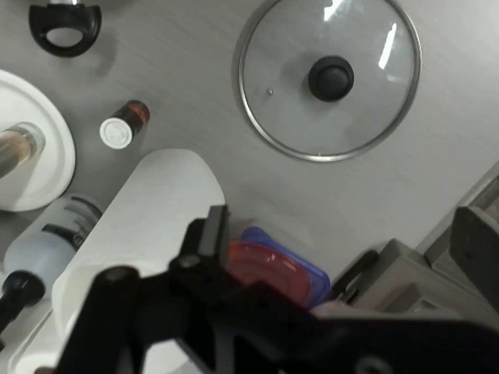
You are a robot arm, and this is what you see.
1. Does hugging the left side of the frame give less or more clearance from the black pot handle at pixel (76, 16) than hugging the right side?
Less
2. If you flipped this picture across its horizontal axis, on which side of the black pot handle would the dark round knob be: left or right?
Right
